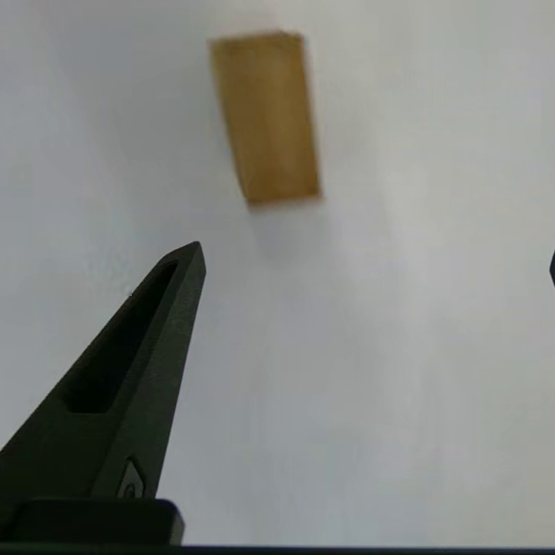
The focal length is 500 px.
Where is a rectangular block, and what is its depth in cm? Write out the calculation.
Location: (266, 116)
Edges: (255, 33), (275, 203)
Size in the image = sqrt((275 - 255)^2 + (203 - 33)^2) = 171 px
Actual size: about 6.3 cm
Distance from the camera = focal length * actual size / size in the image = 500 * 6.3 / 171 = 18.4 cm
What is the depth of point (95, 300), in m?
0.249
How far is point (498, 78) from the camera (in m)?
0.251
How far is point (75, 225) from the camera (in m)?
0.237
